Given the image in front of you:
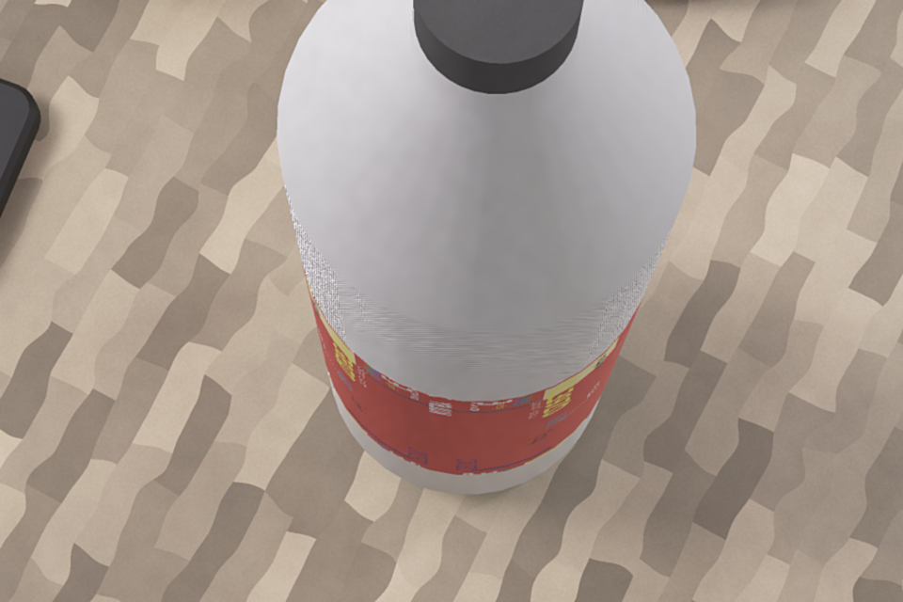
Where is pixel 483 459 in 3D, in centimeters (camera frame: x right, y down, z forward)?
(0.9, 4.5, 58.3)

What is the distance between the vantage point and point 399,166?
39.7 cm

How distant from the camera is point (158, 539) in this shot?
645 mm

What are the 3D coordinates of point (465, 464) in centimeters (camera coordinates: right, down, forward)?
(0.4, 4.7, 59.2)

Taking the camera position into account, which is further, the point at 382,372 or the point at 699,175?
the point at 699,175

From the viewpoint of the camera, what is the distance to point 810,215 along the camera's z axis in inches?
26.47

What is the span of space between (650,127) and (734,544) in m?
0.26

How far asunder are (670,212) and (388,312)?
6.2cm

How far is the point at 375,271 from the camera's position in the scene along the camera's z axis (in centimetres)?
41.9

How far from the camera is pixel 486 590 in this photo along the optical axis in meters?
0.64

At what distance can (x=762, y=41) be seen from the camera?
2.252 ft

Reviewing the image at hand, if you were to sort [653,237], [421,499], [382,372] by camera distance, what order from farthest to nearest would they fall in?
[421,499]
[382,372]
[653,237]

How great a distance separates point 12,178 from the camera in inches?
26.19

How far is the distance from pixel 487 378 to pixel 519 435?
8.6 cm

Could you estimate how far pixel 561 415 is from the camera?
553 millimetres

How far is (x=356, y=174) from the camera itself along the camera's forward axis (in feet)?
1.34

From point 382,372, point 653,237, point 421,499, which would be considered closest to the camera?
point 653,237

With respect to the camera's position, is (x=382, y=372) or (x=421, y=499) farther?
(x=421, y=499)

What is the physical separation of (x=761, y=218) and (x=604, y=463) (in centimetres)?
9.6

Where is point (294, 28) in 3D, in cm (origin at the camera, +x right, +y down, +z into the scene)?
(-5.2, -9.0, 68.6)

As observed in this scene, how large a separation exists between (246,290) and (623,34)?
0.923 feet

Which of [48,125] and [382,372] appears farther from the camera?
[48,125]

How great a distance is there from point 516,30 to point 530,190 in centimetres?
4.7
